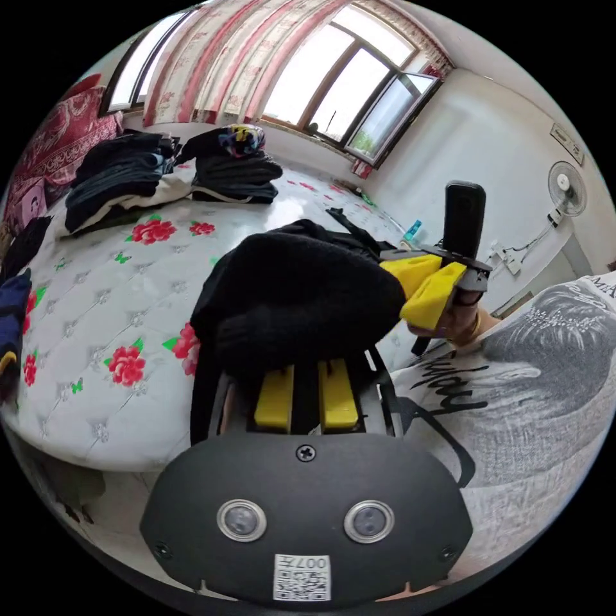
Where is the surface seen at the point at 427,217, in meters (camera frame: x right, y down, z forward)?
(1.176, -0.966, 1.430)

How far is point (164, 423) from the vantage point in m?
0.190

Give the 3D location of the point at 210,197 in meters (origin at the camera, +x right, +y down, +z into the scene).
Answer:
(-0.393, -0.457, 0.558)

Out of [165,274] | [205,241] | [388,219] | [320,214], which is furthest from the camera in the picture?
[388,219]

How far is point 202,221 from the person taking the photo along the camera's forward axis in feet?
1.589

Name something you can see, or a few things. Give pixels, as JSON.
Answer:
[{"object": "floral mattress", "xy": [128, 269]}]

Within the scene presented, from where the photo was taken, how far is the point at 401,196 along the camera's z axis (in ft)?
5.102

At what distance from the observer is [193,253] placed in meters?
0.399

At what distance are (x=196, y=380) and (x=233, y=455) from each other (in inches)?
10.64

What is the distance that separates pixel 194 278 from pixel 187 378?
23.1cm

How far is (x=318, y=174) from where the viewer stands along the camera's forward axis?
5.359 feet

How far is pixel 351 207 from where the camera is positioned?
4.250 ft

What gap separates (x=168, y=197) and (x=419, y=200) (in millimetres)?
2030

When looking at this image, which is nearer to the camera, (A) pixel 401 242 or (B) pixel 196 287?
(B) pixel 196 287

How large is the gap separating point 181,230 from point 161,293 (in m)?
0.247

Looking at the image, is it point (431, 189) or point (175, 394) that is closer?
point (175, 394)

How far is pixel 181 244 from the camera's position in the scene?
397 millimetres

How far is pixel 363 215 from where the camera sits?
1295mm
